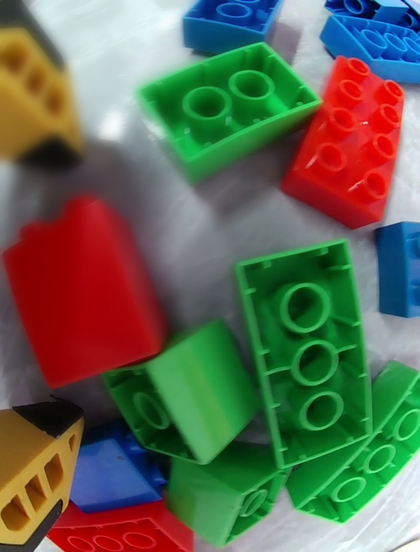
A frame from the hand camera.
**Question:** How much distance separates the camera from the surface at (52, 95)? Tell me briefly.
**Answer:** The camera is 6.3 centimeters from the surface at (52, 95).

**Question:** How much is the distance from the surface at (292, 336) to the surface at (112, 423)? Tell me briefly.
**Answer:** approx 6.8 centimeters

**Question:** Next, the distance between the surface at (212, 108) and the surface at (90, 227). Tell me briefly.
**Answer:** It's about 5.3 centimeters.

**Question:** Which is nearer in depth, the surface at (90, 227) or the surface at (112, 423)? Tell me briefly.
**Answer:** The surface at (90, 227) is the nearer one.

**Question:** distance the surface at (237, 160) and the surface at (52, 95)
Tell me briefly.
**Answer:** It's about 6.6 centimeters.

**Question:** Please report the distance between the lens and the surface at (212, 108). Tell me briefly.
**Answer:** 7.9 centimeters, roughly.

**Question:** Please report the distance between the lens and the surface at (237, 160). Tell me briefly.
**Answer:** It's 9.4 centimeters away.

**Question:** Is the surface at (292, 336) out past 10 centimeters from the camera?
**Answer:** no

